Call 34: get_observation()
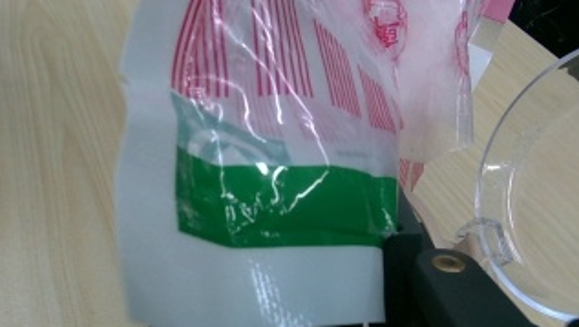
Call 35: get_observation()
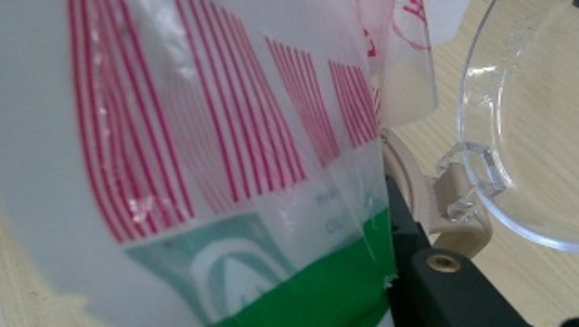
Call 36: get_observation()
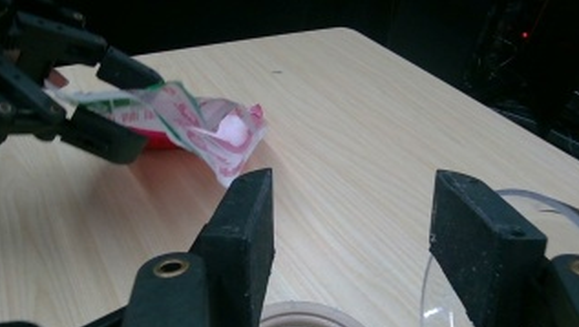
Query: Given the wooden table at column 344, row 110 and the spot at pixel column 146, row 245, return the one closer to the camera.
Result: spot at pixel column 146, row 245
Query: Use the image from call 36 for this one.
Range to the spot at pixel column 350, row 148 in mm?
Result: 418
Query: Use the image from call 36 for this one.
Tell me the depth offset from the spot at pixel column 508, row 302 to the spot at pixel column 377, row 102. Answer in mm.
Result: 431
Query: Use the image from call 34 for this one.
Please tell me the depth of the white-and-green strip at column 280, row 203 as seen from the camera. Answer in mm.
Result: 67
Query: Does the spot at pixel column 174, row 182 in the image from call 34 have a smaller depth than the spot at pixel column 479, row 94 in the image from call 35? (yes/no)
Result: yes
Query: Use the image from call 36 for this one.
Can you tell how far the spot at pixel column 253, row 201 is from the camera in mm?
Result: 84
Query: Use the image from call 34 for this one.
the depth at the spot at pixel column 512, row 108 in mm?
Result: 133
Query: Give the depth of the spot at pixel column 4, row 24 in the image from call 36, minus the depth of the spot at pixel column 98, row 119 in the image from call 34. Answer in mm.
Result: -55
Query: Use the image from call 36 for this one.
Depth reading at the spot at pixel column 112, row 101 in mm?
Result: 230
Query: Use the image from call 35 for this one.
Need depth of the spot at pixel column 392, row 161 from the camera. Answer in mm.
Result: 108
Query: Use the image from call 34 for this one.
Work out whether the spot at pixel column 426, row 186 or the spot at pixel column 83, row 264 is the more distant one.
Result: spot at pixel column 426, row 186
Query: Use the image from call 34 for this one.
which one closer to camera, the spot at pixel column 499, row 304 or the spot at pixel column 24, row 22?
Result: spot at pixel column 499, row 304
